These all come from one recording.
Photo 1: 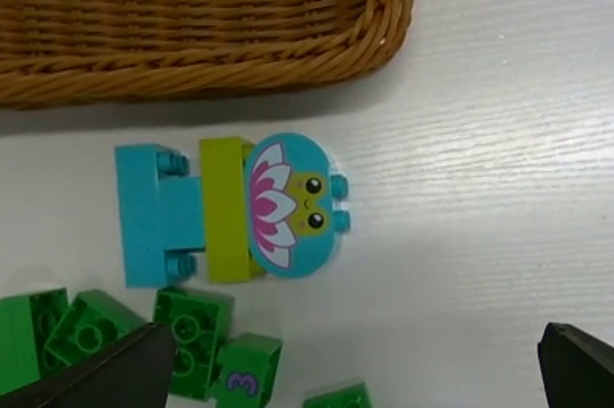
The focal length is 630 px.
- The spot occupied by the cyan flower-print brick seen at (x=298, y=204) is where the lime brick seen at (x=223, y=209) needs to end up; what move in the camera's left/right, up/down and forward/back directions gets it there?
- right: 3.3 cm, up: 0.2 cm and back: 0.2 cm
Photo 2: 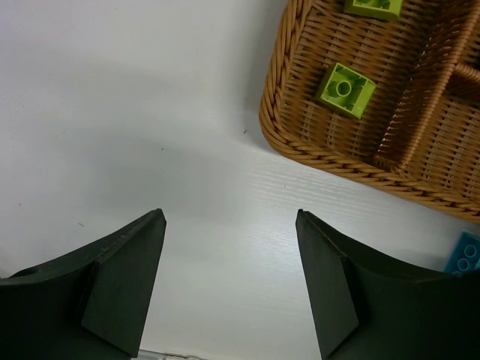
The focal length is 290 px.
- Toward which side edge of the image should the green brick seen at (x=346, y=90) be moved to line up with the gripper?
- left
